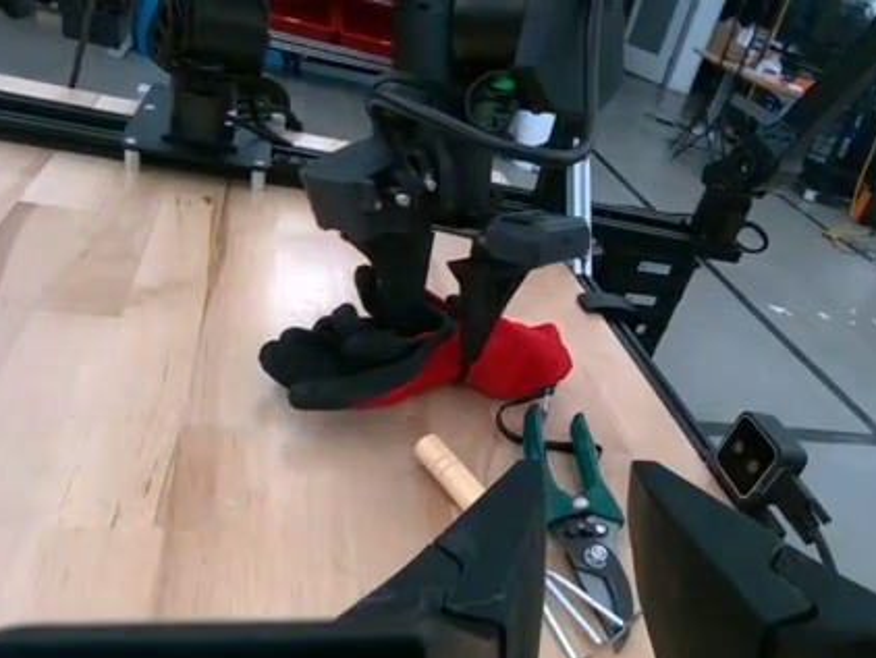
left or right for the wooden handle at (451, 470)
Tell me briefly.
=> Left, I think.
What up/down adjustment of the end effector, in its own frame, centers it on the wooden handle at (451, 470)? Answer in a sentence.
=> Go 11.9 cm down.
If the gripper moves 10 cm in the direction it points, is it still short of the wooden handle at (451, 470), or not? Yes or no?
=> yes
